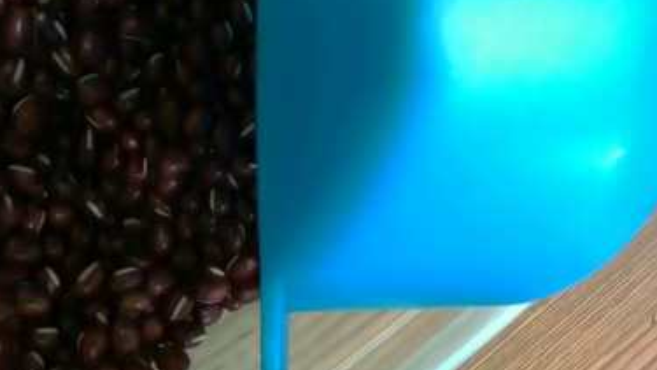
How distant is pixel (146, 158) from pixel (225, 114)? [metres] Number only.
0.020
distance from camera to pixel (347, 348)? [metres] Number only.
0.189
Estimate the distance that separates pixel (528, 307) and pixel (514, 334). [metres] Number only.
0.012
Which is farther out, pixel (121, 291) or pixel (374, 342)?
pixel (374, 342)
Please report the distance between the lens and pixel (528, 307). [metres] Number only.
0.231
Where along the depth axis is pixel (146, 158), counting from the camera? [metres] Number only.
0.123
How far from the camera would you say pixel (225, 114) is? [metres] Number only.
0.127
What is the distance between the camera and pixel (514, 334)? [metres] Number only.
0.231
